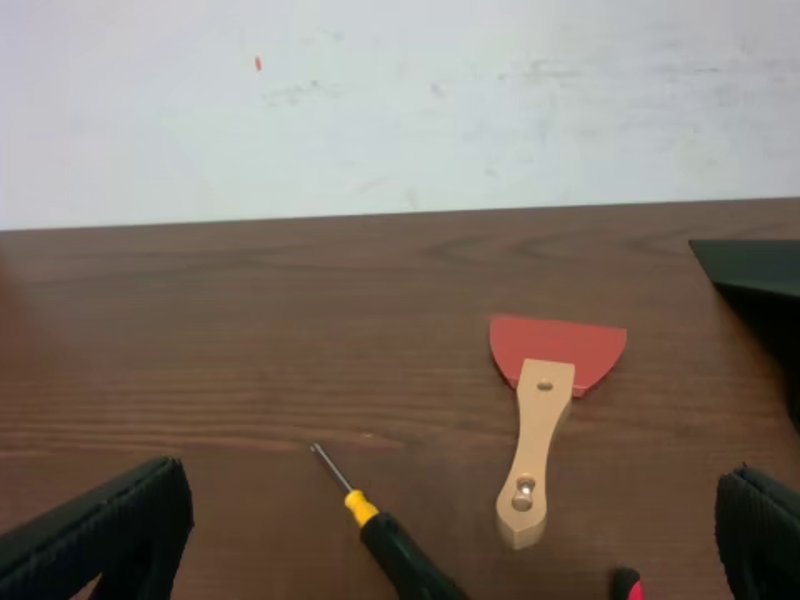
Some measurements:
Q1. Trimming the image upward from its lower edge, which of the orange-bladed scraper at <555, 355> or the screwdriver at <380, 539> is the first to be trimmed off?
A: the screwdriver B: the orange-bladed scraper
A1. A: the screwdriver

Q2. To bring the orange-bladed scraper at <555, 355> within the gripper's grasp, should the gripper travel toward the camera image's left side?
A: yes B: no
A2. B: no

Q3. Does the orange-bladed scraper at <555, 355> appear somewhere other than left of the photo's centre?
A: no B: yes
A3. B: yes

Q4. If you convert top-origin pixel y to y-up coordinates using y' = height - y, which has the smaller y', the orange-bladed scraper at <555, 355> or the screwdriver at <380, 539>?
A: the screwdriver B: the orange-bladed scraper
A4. A: the screwdriver

